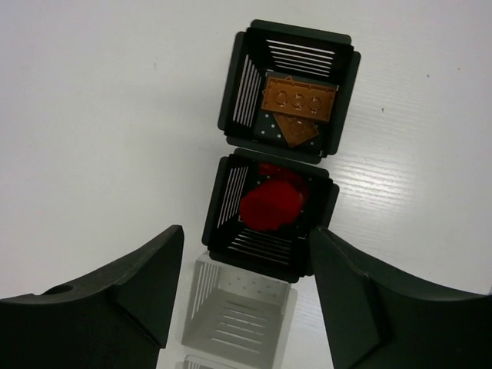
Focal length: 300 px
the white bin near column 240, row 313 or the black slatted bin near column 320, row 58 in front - The black slatted bin
